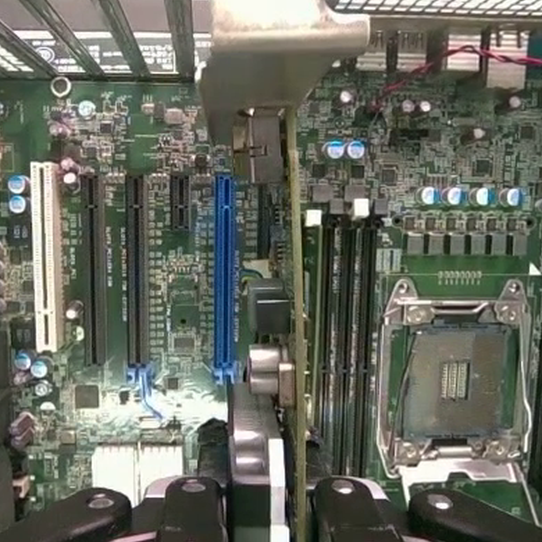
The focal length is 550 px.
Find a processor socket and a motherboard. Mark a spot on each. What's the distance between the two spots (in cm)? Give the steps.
Processor socket: at (455, 380), depth ≈ 27.3 cm
Motherboard: at (175, 199), depth ≈ 24.7 cm
Difference in the image plane ≈ 16.2 cm
Depth difference = 27.3 - 24.7 = 2.6 cm
Total distance = √(difference in the image plane² + depth difference²) = √(16.2² + 2.6²) = 16.4 cm
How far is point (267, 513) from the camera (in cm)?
10.8
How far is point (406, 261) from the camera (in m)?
0.27
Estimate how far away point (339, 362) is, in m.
0.27
